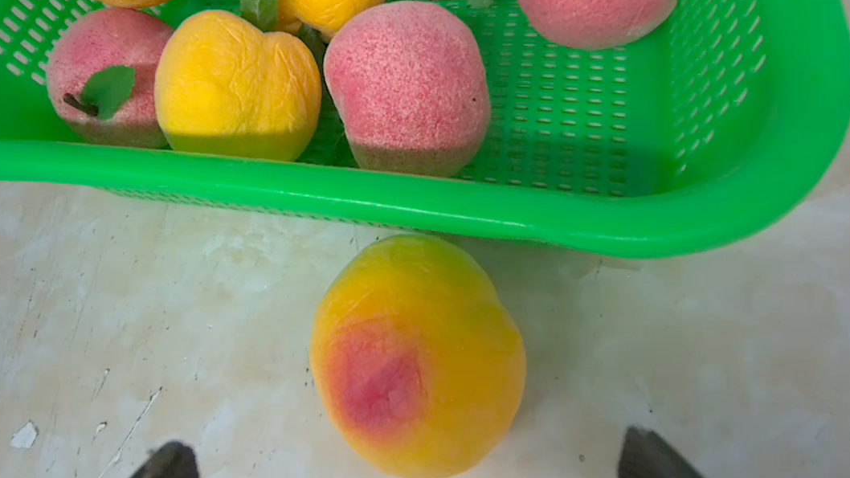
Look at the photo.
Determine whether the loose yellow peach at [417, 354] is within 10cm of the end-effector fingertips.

Yes.

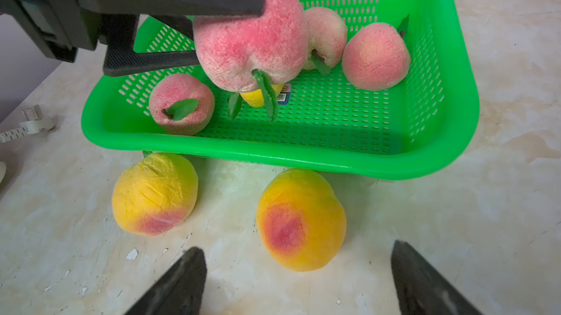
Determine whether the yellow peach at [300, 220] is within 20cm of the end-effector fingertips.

Yes.

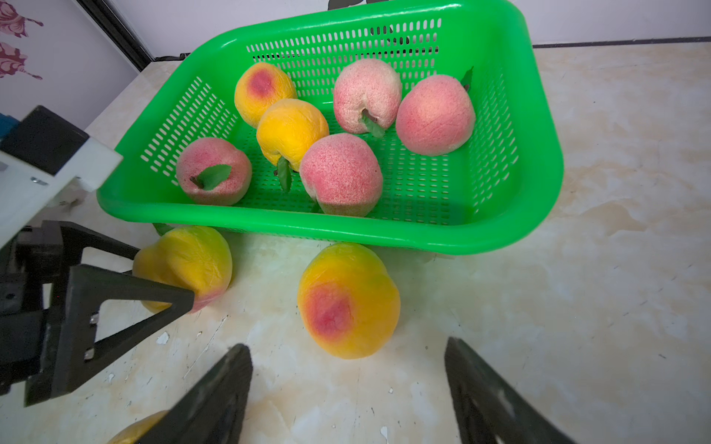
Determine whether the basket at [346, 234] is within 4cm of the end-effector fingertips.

No.

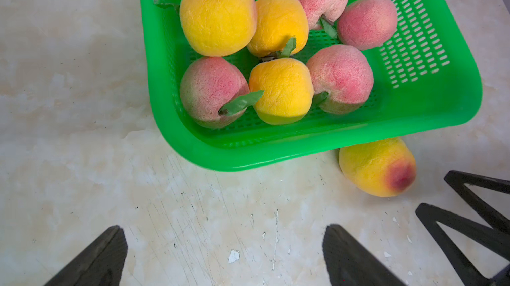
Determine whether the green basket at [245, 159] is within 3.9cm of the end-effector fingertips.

No.

